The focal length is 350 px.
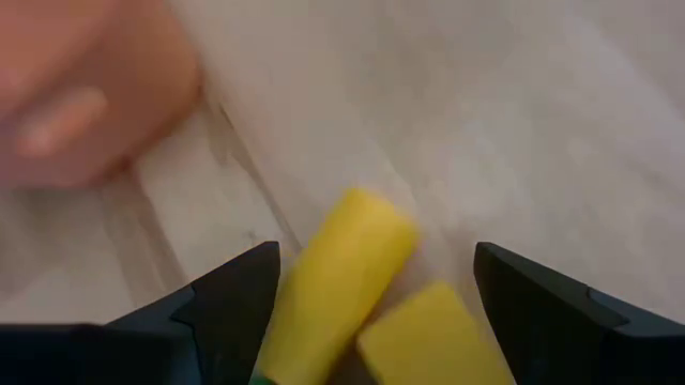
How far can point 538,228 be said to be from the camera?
12.1 cm

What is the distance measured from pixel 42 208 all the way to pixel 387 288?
0.159 metres

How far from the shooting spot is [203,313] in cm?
6.3

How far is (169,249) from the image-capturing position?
142 millimetres

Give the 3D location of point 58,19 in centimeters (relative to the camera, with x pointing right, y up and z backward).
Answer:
(-7.7, 4.7, -9.3)

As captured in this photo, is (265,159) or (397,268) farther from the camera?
(265,159)

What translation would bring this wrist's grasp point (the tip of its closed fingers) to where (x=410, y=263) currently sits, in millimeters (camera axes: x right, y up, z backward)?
(13, -7, -16)

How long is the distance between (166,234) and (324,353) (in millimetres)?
85

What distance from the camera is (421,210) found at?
12.9cm

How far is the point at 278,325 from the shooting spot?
0.105 meters

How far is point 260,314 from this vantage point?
90 millimetres

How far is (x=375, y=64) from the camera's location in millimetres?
145

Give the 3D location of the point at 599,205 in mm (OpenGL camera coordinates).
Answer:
(87, -4, -119)

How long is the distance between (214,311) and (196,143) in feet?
0.341

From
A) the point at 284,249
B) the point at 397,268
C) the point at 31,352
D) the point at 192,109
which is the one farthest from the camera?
the point at 192,109

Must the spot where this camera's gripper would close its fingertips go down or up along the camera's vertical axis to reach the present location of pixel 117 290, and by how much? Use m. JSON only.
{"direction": "down", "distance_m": 0.021}

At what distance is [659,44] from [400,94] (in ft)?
0.312

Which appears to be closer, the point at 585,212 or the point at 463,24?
the point at 585,212

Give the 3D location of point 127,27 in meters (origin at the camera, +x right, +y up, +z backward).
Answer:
(-0.066, 0.050, -0.104)

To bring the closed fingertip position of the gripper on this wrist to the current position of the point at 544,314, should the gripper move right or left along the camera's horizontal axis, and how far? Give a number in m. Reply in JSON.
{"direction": "right", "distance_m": 0.032}

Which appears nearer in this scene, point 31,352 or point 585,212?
point 31,352

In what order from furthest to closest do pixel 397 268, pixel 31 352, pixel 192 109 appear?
pixel 192 109 → pixel 397 268 → pixel 31 352

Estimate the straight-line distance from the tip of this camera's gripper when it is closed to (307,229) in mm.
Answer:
36

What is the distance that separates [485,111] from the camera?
0.435 feet

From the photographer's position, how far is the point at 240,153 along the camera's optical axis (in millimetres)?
146

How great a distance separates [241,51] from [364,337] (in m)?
0.131

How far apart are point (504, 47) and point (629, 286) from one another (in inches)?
3.78
